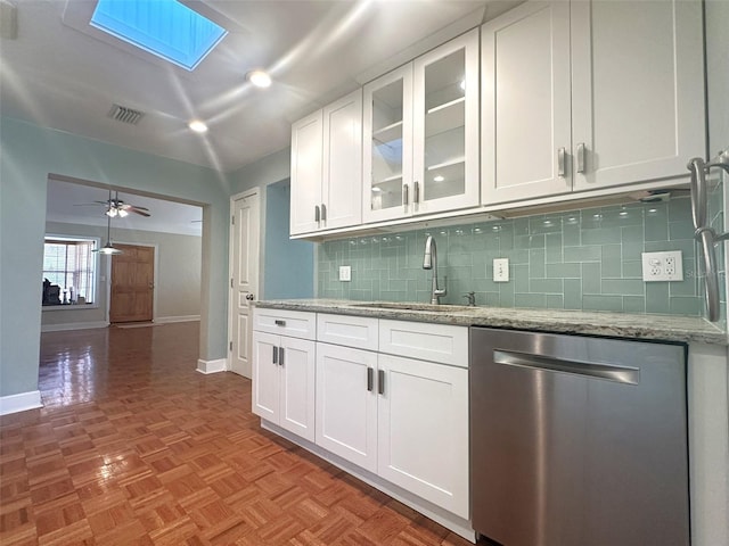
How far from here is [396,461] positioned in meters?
1.43

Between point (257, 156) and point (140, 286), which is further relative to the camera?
point (140, 286)

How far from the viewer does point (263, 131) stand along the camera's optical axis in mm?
2838

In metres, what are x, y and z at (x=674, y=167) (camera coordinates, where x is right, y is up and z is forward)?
(1.07, 0.36, 1.10)

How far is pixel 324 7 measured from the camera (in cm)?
152

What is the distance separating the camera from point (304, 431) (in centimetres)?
186

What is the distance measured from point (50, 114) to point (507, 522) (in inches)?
156

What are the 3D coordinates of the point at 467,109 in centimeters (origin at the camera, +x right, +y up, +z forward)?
(51, 81, 157)

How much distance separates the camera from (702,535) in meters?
0.84

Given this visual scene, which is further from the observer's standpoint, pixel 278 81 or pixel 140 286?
pixel 140 286

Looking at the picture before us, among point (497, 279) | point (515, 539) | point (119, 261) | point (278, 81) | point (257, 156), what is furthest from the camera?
point (119, 261)

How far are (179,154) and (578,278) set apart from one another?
3703 millimetres

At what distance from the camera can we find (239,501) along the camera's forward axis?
4.92 ft

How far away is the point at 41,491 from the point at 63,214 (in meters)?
7.38

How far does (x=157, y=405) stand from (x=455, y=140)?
305 centimetres

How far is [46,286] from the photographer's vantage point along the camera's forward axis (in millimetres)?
7164

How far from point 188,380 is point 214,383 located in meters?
0.35

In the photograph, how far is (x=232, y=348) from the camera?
12.3 ft

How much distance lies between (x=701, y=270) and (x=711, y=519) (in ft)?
2.74

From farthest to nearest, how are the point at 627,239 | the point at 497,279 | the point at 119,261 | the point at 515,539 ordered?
the point at 119,261 > the point at 497,279 > the point at 627,239 > the point at 515,539

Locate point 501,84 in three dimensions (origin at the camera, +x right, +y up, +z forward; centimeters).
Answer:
(63, 87, 147)

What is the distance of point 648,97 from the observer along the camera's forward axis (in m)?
1.15

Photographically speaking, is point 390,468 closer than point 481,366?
No
